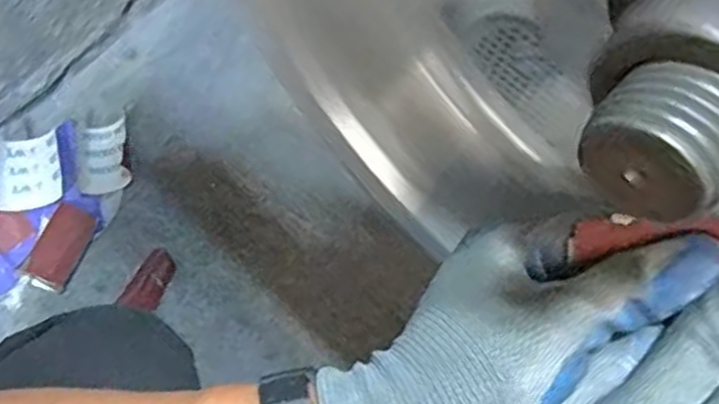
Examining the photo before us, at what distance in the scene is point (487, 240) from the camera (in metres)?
0.317

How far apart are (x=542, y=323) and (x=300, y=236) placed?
0.622 metres

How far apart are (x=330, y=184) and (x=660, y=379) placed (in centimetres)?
63.9

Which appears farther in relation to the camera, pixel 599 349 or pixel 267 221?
pixel 267 221

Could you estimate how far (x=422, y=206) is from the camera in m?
0.444

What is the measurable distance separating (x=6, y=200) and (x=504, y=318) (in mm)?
698

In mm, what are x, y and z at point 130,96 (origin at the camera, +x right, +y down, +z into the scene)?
(-283, -132, 917)

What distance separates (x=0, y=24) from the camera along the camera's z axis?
74.8 centimetres

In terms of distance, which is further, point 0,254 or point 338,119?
point 0,254

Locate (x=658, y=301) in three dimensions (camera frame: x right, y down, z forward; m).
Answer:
(0.110, 0.037, 0.298)

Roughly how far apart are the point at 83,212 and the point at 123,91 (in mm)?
170

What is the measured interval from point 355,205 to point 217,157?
0.575 ft

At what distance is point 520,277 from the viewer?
30.8 centimetres

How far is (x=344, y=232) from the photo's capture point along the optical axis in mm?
888

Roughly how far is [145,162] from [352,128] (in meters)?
0.519

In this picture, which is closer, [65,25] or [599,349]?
[599,349]

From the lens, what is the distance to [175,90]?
0.931 metres

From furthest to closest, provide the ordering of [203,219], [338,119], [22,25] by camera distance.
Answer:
[203,219] > [22,25] > [338,119]

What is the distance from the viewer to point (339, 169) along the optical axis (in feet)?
2.978

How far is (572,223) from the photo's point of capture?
1.035ft

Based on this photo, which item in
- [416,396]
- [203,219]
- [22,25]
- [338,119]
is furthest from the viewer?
[203,219]

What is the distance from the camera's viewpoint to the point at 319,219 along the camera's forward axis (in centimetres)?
89.7

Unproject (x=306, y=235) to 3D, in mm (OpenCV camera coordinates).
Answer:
(-64, 39, 890)
